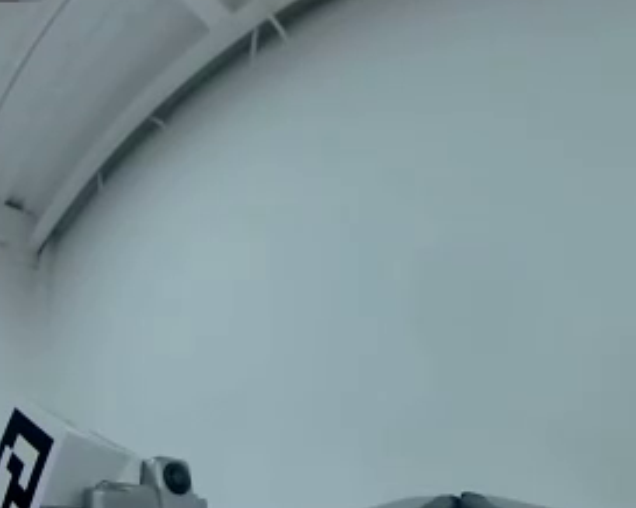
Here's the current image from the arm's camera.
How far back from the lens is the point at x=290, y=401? 83.7 cm
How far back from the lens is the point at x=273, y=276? 100.1 cm
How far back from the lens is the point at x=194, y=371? 108.3 cm
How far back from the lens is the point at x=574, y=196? 59.4 cm
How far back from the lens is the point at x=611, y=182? 55.5 cm
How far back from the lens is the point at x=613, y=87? 62.1 cm
